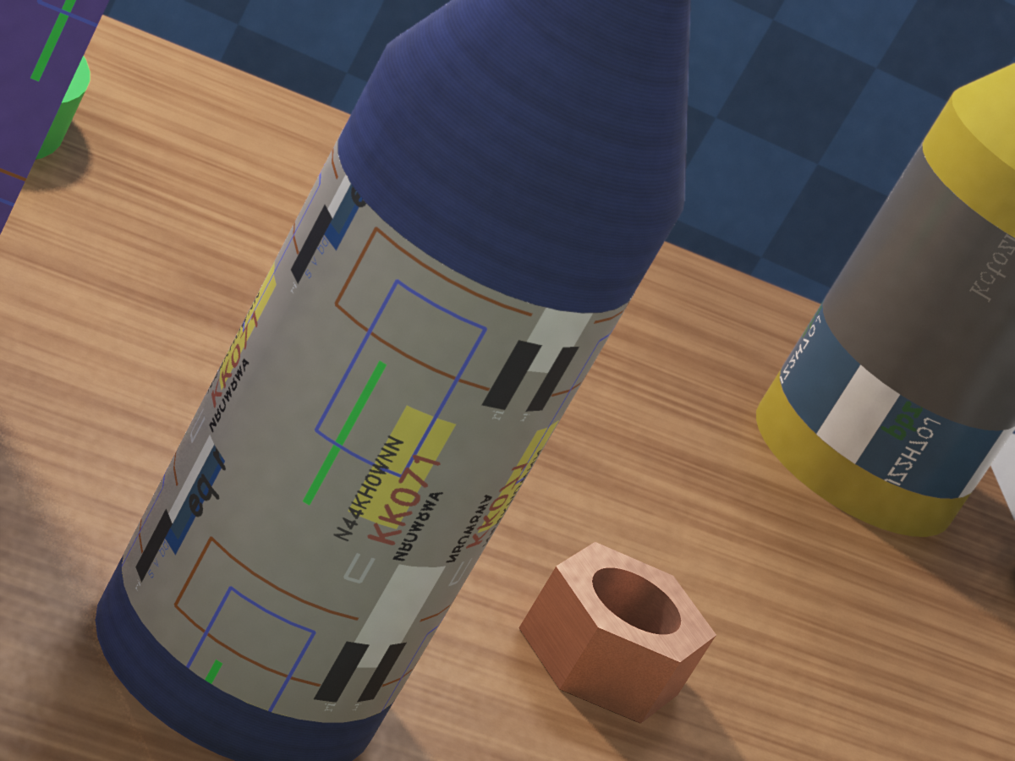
camera-to-nut at pixel 617,632 distance: 697mm
point 815,384 vs point 498,371 nearer camera: Point 498,371
point 467,479 range from camera: 591mm
depth reading for point 968,361: 833mm
greater camera distance (point 978,725, point 171,751): Point 978,725
point 462,292 z distance from camera: 565mm
distance between the nut at pixel 617,632 and point 978,725: 141mm
